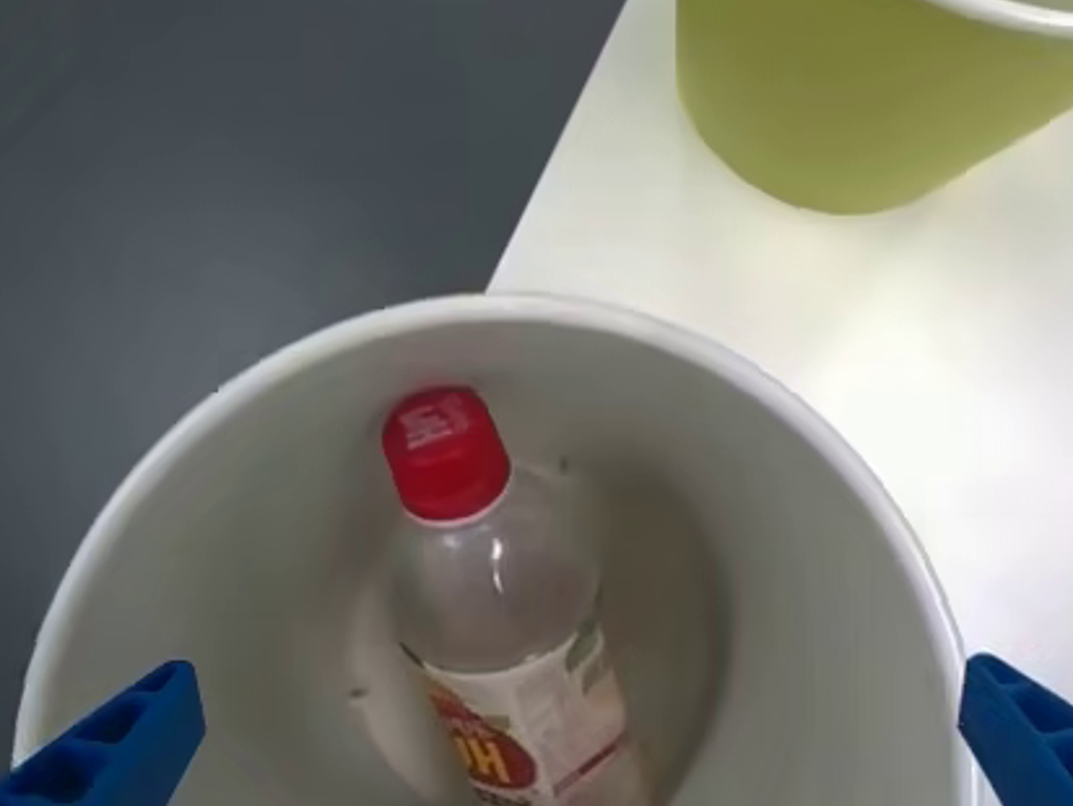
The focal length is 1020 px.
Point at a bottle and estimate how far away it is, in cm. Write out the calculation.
Pixel: (500, 591)
Edge pixels: (403, 648), (596, 607)
Apparent span = √((596 − 403)² + (648 − 607)²) = 197 px
True span ≈ 5.9 cm
Depth = focal length × true span / apparent span = 1020 × 5.9 / 197 = 30.5 cm
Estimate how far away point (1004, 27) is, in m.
0.247
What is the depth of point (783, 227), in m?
0.475
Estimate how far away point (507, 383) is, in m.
0.295
